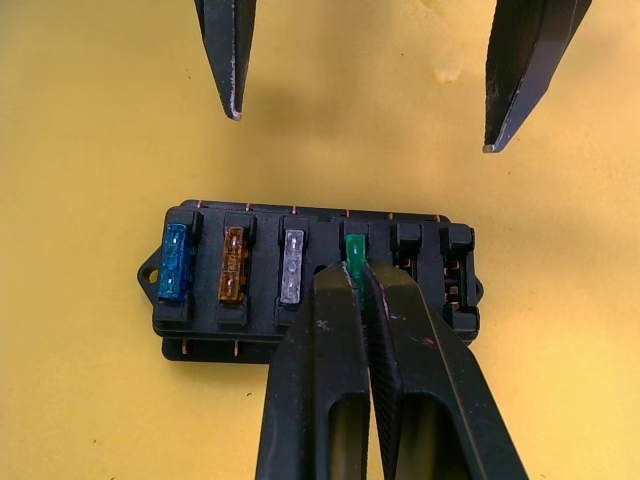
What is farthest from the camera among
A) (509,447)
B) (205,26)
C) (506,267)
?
(506,267)

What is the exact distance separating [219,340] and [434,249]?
0.233 ft

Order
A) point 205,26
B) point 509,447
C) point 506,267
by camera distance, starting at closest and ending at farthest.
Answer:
point 509,447, point 205,26, point 506,267

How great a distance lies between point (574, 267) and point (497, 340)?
0.141ft

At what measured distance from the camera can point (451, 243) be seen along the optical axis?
12.1cm

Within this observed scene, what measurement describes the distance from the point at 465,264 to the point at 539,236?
0.149 ft

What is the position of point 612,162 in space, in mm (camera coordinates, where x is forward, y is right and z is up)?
(160, 119, 31)

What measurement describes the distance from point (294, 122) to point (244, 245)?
6.0 cm

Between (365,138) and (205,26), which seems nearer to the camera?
(205,26)

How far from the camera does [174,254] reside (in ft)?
0.364

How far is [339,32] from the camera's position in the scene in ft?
0.540

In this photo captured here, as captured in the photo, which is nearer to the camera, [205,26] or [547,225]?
[205,26]

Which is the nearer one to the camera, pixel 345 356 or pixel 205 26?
pixel 345 356

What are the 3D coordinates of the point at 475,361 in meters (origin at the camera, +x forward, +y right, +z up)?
(0.065, 0.025, -0.021)

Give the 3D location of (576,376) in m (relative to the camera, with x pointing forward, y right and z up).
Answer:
(0.135, 0.088, -0.048)

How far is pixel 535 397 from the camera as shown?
0.431 ft

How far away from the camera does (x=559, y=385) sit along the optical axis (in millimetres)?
133

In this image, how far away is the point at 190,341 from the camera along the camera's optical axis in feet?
0.390

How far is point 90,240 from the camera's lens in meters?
0.131

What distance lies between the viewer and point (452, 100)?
0.531 feet

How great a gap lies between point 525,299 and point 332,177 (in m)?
0.082

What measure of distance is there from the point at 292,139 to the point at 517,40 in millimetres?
79

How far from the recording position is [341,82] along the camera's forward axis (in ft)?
0.519
